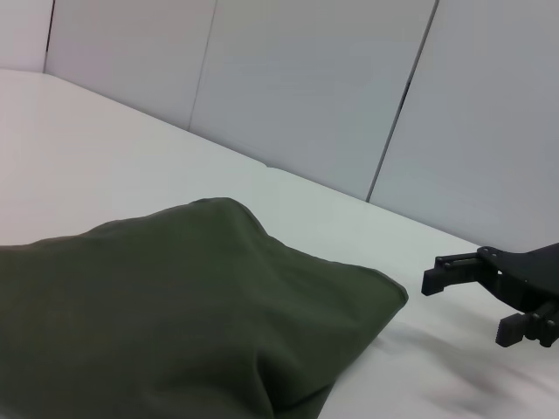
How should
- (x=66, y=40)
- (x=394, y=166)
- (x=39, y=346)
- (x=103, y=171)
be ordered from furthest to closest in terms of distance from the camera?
1. (x=66, y=40)
2. (x=394, y=166)
3. (x=103, y=171)
4. (x=39, y=346)

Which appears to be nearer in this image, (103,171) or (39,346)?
(39,346)

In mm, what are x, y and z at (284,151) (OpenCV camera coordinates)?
(19, -106, 914)

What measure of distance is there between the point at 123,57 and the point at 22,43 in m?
0.206

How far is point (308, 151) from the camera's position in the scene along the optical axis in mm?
893

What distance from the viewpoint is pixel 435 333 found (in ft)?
1.550

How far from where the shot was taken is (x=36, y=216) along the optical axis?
0.479 m

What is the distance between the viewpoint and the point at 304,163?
2.957 feet

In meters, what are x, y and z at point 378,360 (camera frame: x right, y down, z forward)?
(0.079, 0.111, 0.401)

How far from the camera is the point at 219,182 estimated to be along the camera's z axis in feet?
2.409

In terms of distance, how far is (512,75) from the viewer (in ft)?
2.422

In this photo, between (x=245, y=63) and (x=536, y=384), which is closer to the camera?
(x=536, y=384)

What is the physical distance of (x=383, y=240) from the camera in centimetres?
68.9

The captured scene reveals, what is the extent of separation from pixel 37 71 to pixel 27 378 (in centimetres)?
97.3

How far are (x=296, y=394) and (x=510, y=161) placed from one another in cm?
57.3

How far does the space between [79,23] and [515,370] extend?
0.983 m

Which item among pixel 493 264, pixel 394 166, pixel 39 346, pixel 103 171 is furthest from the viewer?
pixel 394 166

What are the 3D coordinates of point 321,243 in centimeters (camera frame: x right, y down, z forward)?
(5.6, 3.5, 61.5)

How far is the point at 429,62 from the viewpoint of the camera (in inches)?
30.80

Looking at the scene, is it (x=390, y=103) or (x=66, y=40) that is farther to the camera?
(x=66, y=40)

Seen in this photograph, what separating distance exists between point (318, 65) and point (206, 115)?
233 mm

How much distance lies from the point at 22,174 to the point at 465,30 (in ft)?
1.987

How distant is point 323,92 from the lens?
33.93 inches
